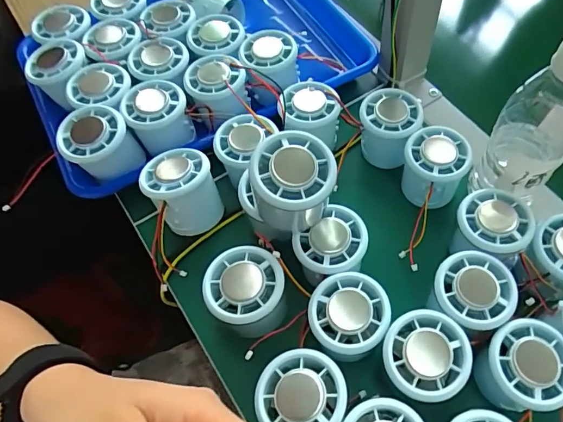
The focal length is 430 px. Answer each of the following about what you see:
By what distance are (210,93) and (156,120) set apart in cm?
5.3

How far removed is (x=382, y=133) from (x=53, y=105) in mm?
322

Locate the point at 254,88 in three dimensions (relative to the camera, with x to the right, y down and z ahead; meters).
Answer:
(-0.025, -0.120, 0.426)

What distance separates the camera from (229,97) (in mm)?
395

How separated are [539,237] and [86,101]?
0.398m

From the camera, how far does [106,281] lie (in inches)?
31.80

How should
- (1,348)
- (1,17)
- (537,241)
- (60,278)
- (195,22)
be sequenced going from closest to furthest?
1. (537,241)
2. (1,348)
3. (195,22)
4. (60,278)
5. (1,17)

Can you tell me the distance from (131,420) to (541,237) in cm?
29.1

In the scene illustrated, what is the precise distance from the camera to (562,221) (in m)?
0.308

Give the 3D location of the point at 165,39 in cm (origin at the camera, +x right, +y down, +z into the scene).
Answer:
(-11.0, -16.7, 43.7)

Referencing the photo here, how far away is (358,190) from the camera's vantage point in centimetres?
41.4

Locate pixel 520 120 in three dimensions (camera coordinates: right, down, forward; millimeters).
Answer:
(198, -75, 333)

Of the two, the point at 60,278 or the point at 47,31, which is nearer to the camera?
the point at 47,31

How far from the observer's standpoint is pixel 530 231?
0.986 feet

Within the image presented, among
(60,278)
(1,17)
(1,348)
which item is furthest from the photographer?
(1,17)

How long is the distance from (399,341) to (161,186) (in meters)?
0.215

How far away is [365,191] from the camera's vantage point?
41.5 centimetres

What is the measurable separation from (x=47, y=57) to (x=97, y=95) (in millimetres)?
73

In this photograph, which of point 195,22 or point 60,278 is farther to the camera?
point 60,278

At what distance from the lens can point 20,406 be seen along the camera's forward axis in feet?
0.810

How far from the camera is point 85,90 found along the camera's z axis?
0.419 m

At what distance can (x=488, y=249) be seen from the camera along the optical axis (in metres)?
0.303

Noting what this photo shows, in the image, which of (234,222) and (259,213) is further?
(234,222)
